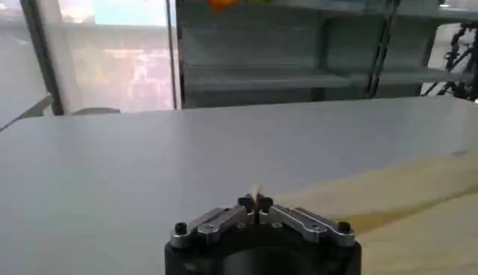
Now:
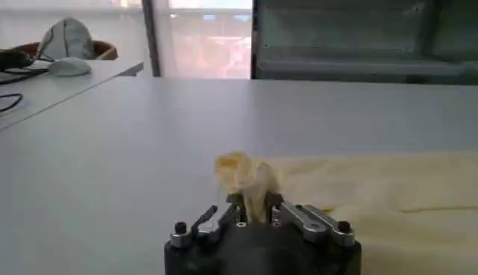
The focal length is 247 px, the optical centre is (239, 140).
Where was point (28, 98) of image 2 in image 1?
out of view
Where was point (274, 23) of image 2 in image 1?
[191, 41]
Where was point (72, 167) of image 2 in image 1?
out of view
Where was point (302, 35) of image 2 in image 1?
[221, 53]
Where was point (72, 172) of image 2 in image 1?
out of view
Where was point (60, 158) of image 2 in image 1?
out of view
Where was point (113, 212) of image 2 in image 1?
out of view
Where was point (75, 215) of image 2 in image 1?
out of view
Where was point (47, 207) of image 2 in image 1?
out of view
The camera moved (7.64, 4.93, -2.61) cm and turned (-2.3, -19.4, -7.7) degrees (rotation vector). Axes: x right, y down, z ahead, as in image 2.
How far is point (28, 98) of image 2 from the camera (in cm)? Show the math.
Match in image 1: out of view, so can't triangulate
Depth by eye ≈ 41.7 cm
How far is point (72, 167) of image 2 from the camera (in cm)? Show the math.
Match in image 1: out of view, so can't triangulate
Depth by eye ≈ 25.1 cm
